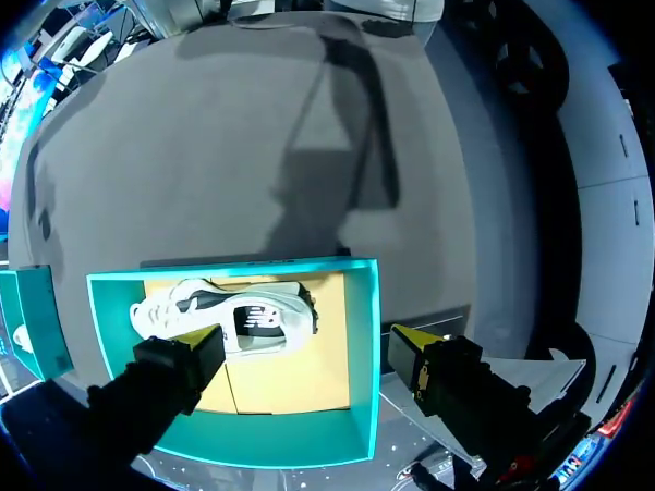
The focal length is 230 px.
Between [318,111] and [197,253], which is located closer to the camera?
[197,253]

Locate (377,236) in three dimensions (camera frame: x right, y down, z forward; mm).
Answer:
(81, -14, 369)

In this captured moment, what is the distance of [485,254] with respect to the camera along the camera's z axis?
1.326ft

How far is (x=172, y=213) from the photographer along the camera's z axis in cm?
32.4

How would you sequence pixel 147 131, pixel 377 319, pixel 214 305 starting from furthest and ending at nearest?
pixel 147 131 > pixel 214 305 > pixel 377 319

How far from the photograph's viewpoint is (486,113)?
0.419m

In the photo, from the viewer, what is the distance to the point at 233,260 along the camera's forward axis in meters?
0.338

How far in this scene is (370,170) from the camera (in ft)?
1.213

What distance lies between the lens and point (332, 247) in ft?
1.180

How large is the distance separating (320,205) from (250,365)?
0.290 m

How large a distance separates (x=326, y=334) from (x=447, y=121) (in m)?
0.489

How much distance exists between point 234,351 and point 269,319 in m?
0.068

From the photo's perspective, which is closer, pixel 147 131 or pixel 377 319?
pixel 377 319

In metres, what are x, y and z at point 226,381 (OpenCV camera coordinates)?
(-0.176, 0.240, 0.326)

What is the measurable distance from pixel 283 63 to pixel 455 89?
404 millimetres

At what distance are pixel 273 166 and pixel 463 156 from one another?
0.385 metres

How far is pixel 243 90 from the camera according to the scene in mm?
340

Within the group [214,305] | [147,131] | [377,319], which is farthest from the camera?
[147,131]

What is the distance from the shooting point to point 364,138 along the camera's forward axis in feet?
1.212

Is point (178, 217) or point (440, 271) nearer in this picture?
point (178, 217)

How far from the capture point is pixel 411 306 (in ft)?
1.235

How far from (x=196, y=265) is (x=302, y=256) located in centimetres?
17.4

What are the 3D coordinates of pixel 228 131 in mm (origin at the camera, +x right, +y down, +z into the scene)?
(-170, -199, 338)
